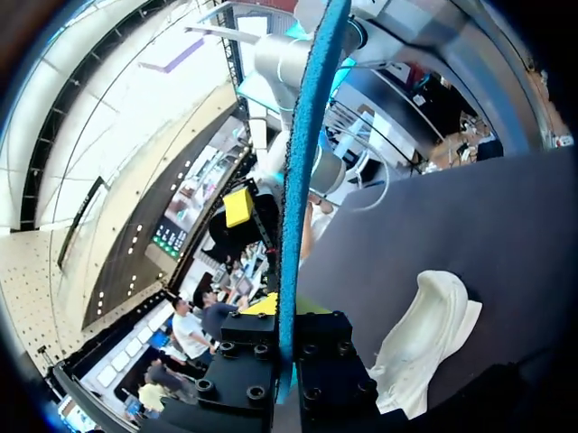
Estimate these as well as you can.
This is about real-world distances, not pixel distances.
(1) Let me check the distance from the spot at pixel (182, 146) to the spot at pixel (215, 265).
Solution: Just about 4.13 meters.
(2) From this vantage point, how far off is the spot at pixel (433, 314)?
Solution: It's 0.16 meters away.
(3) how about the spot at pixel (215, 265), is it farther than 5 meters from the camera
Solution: Yes
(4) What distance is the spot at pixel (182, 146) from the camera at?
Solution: Approximately 4.93 meters.
